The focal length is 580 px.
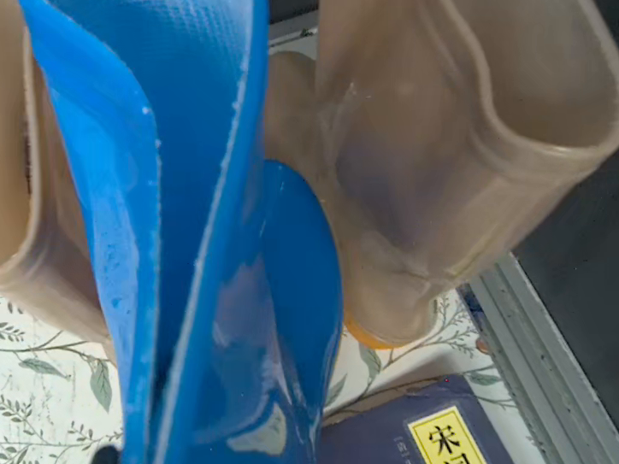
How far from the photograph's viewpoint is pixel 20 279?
180 millimetres

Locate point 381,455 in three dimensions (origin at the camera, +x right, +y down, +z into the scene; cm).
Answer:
(3.6, 12.4, 39.6)

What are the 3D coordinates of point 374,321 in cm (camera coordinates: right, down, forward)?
(3.4, 5.0, 39.3)

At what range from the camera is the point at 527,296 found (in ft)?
1.636

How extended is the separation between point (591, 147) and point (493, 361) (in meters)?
0.270

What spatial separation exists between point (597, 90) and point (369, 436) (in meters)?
0.260

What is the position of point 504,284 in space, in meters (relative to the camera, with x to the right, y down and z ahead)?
(0.137, 0.033, 0.505)

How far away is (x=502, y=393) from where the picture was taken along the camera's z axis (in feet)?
1.403

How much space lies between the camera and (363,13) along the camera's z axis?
27.2cm

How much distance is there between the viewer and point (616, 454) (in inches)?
18.00

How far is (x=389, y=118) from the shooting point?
10.44 inches

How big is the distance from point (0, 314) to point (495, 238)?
0.368 metres

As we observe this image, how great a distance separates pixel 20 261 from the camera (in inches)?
6.89

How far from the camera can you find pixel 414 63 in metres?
0.234

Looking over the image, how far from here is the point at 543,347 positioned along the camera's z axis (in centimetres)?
48.5

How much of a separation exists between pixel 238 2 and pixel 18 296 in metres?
0.142
